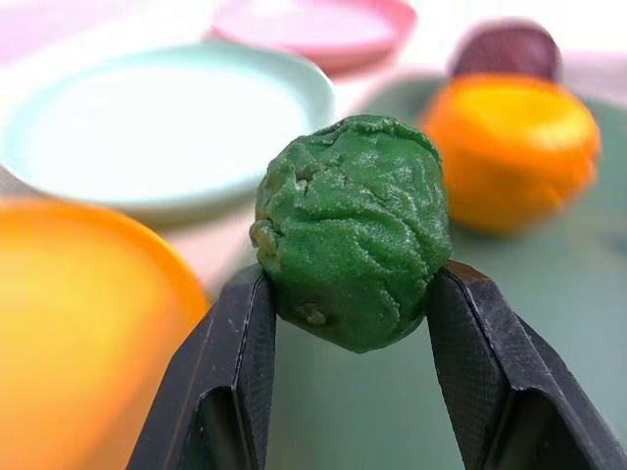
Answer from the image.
what depth is the point at (223, 318) at
(A) 3 inches
(B) 5 inches
A
Tell me if the point at (480, 397) is farther away than the point at (478, 173).
(A) Yes
(B) No
B
The point at (144, 441): more than 3 inches from the lens or not?
(A) Yes
(B) No
B
From this vantage point, how far off is the point at (355, 173)?
(A) 3 inches
(B) 2 inches
A
Checking: how far is the point at (345, 232) from my camera right now?
(A) 3 inches
(B) 6 inches
A
Please report the distance between the lens and the point at (151, 141).
(A) 10 inches
(B) 19 inches
A
Estimate the distance that separates the point at (480, 397) and the point at (355, 173). Roughly is fine.
2 inches.
If you measured straight from the point at (345, 232) to the point at (223, 318) with a ruler, what would you get?
(A) 5 inches
(B) 1 inch
(C) 2 inches
B
